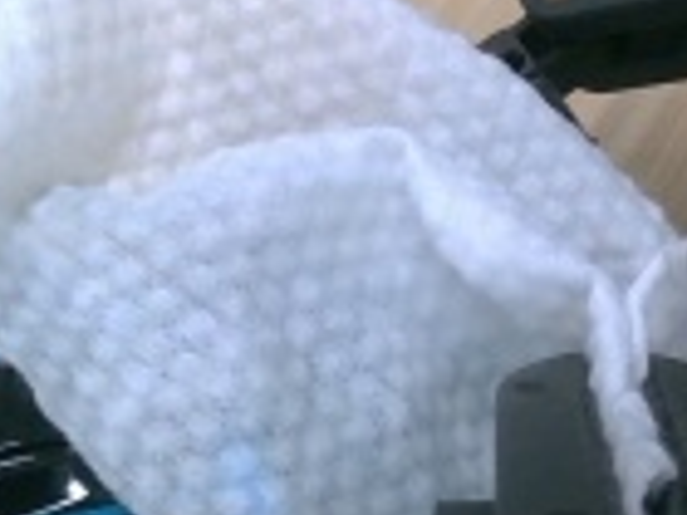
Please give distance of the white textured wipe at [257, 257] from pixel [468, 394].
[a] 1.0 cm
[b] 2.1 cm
b
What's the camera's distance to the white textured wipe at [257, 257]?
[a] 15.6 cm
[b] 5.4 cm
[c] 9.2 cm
c
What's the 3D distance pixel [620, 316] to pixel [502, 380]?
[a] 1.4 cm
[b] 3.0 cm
a
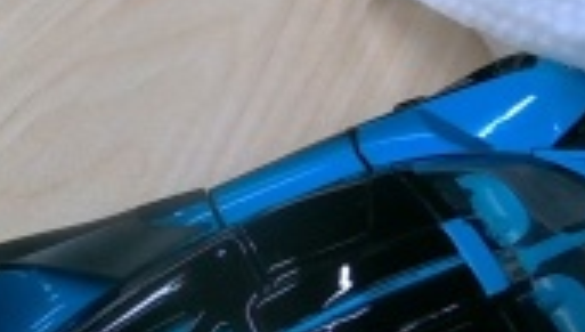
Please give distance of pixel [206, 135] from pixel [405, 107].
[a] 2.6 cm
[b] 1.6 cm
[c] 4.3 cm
c
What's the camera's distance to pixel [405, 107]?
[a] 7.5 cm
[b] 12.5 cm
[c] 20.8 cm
b
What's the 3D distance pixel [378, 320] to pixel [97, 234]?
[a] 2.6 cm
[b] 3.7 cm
b
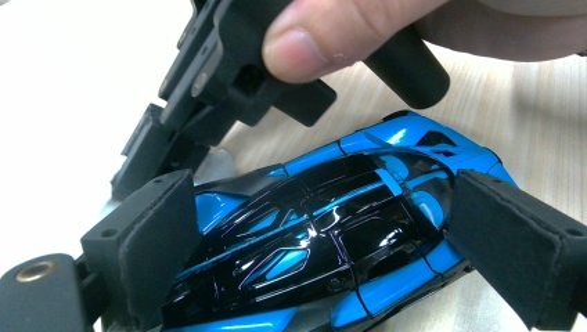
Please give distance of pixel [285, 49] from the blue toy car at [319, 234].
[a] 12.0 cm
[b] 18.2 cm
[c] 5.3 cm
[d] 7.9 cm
c
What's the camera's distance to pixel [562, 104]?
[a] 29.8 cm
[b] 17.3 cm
b
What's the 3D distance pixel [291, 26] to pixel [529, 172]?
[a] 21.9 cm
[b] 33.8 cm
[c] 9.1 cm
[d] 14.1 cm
d
